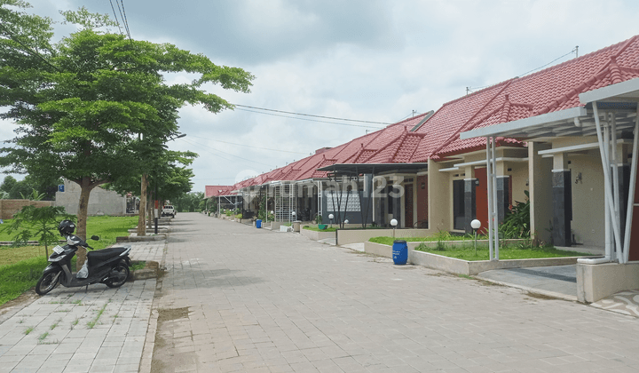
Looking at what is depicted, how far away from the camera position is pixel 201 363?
17.4ft

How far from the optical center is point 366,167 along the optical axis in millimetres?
20281

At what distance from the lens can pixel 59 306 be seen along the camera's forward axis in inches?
317

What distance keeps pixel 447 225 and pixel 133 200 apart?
5481cm

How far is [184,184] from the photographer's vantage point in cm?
3781

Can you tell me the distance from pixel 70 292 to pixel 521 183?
14240mm

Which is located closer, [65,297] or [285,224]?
[65,297]

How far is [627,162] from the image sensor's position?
11828 millimetres

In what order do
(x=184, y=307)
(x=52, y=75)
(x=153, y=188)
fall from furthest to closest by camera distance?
1. (x=153, y=188)
2. (x=52, y=75)
3. (x=184, y=307)

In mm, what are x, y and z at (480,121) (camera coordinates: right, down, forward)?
(5758, -2332, 16703)

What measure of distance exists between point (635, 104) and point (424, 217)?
14171 millimetres

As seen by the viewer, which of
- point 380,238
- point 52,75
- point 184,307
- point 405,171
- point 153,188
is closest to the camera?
point 184,307

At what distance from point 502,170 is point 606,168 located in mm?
7684

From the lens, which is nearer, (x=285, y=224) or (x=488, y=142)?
(x=488, y=142)

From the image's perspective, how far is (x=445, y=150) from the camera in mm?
17922

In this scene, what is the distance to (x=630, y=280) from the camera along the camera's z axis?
27.8 ft

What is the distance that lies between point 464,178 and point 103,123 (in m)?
13.2

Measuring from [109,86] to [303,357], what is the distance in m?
7.85

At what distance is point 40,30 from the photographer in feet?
35.8

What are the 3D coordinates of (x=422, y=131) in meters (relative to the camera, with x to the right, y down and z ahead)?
(5.24, -2.77, 23.67)

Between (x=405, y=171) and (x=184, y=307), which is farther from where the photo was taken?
(x=405, y=171)

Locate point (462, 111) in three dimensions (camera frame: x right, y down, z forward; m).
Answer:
(6.65, -3.48, 21.69)

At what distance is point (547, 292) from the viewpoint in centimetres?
913
